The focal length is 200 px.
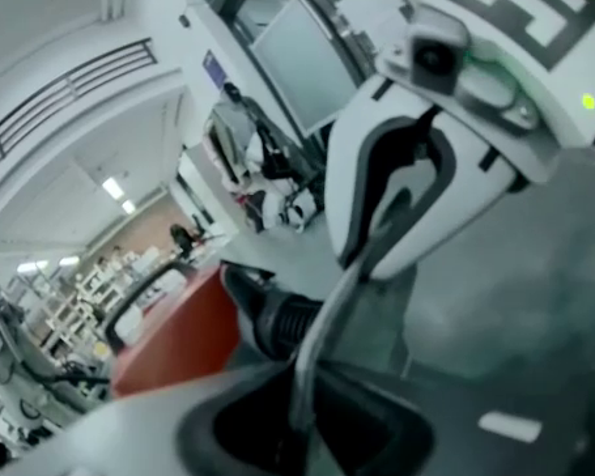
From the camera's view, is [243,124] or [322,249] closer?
[322,249]

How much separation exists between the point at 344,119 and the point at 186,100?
11.808 feet

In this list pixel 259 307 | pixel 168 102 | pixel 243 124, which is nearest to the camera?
pixel 259 307

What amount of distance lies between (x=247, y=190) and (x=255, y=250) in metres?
1.048

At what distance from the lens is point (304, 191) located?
158.6 cm

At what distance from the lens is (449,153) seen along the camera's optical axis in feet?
0.285

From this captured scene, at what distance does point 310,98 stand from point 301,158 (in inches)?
27.41

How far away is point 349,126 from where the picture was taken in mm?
110

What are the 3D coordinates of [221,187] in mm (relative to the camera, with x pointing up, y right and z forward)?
(808, -1179, 2973)

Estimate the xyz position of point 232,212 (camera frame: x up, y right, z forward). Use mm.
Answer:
(422, -1041, 3077)

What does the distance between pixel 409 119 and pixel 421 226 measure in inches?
2.35

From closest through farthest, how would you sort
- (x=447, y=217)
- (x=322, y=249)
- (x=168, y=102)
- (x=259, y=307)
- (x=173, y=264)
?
(x=447, y=217) < (x=259, y=307) < (x=173, y=264) < (x=322, y=249) < (x=168, y=102)

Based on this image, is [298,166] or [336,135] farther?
[298,166]

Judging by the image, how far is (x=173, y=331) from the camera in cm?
14.6

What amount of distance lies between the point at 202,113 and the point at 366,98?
3.279m

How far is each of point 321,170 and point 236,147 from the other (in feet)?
2.869

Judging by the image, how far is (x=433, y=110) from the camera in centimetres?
8.9

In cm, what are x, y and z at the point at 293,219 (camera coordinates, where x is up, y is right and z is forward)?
(14.1, -2.9, 145.8)

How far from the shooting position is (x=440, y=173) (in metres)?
0.092

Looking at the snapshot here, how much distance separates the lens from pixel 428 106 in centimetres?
8.7

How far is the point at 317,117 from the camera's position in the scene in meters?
1.958

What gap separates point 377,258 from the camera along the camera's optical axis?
111 millimetres

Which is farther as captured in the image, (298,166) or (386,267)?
(298,166)
